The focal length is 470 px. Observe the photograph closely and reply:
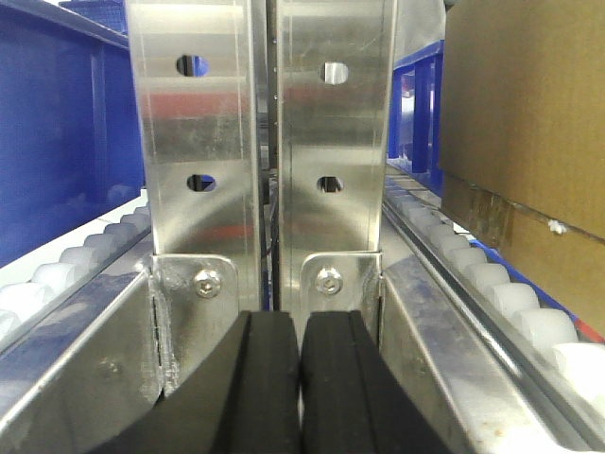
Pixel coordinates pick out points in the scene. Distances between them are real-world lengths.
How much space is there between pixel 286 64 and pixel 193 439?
148mm

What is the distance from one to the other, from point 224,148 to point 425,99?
43.4 centimetres

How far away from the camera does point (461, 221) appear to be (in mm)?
424

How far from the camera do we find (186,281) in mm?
208

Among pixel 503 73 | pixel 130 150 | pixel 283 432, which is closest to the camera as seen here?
pixel 283 432

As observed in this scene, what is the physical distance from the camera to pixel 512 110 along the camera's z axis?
308 mm

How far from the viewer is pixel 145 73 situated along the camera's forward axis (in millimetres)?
181

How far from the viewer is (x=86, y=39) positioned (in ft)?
1.234

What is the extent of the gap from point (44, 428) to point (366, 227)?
146 millimetres

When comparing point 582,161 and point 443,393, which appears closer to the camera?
point 443,393

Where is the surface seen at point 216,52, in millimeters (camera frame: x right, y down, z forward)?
(-28, -56, 171)

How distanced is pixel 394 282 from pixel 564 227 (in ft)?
0.371

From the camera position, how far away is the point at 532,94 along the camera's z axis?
28.0 centimetres

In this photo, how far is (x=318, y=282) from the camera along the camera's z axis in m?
0.218

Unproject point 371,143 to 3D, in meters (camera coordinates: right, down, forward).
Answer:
(0.035, -0.027, 0.201)

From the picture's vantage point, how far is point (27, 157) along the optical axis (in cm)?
32.0

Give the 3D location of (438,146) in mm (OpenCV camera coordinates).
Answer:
(167, -68, 534)

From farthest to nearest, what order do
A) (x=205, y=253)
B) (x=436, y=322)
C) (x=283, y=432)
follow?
1. (x=205, y=253)
2. (x=436, y=322)
3. (x=283, y=432)

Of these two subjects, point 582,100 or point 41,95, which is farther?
point 41,95

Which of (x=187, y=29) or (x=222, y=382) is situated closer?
(x=222, y=382)

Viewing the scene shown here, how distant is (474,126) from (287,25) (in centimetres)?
25.3

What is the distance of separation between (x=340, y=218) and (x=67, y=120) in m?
0.267

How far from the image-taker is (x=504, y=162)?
325 millimetres
